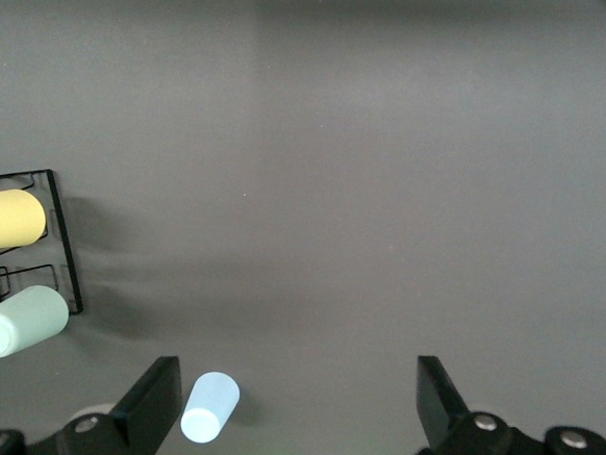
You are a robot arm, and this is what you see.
Using depth, how far is the blue cup located at 210,406 from the spot at pixel 384,405?
(A) 1.21 metres
(B) 0.58 metres
(C) 0.28 metres
C
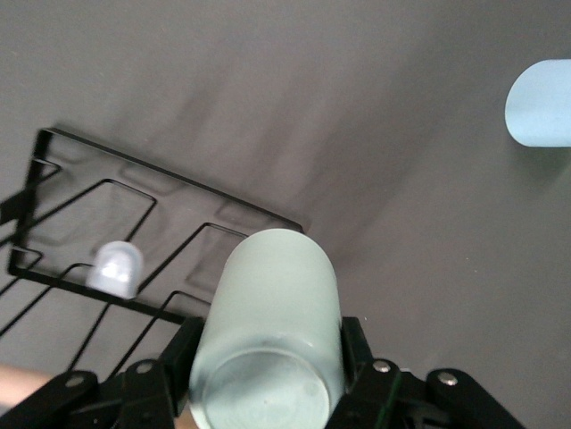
Using depth, how far is the light blue cup located at 542,104 from the spot at pixel 379,355?
(A) 0.07 metres
(B) 0.18 metres
(C) 0.28 metres
(D) 0.12 metres
C
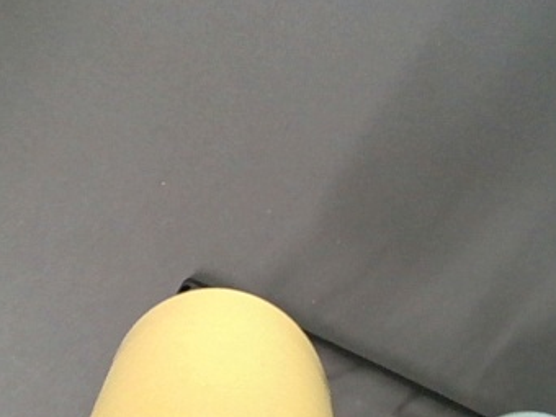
Using depth, how far is the spot at pixel 233,30 from the spot at pixel 162,23?
(A) 0.02 metres
(B) 0.04 metres
B
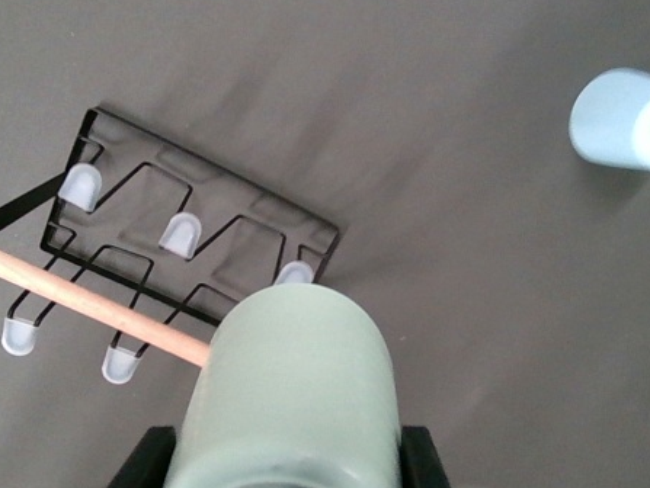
Using depth, how far is the holder located at 194,238 from the blue cup located at 642,121?
(A) 0.17 metres
(B) 0.32 metres
B
